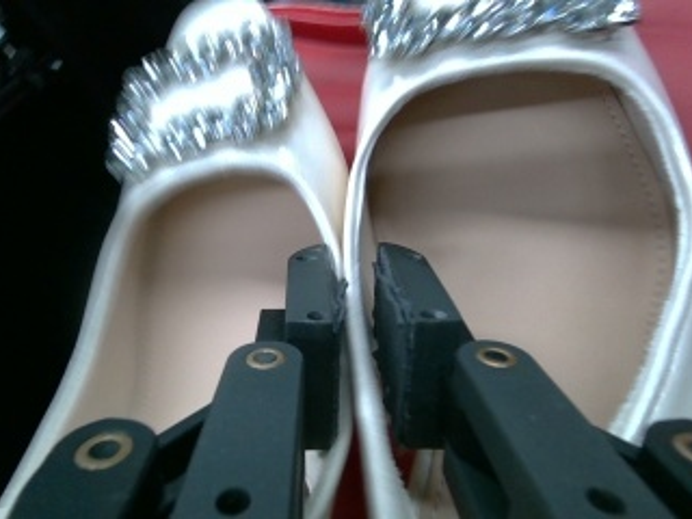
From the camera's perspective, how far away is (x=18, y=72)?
1.137 m

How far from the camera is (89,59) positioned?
1187 millimetres

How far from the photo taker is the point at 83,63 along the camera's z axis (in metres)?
1.194

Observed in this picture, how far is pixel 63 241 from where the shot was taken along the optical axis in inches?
50.03
